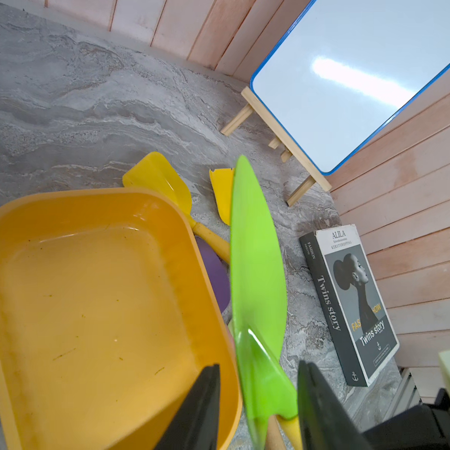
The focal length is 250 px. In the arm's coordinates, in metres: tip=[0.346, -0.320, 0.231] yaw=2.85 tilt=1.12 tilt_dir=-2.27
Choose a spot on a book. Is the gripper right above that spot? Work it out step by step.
Book: at (364, 338)
Going straight down, the gripper lands at: (114, 377)
Gap right in the picture ≈ 0.405 m
Gap up in the picture ≈ 0.059 m
Picture right, in the arm's axes = (cos(yaw), sin(yaw)) = (cos(2.85), sin(2.85)) = (-0.958, 0.287)
Picture up, in the arm's axes = (-sin(yaw), cos(yaw)) = (-0.287, -0.958)
Move = gap right × picture right + gap up × picture up = 0.405 × (-0.958, 0.287) + 0.059 × (-0.287, -0.958) = (-0.405, 0.060) m
New position = tip + move = (0.346, -0.320) + (-0.405, 0.060) = (-0.059, -0.260) m
Distance to move = √((-0.405)² + 0.060²) = 0.409 m
Lined up (within 0.02 m)? 0.409 ≥ 0.02, so no
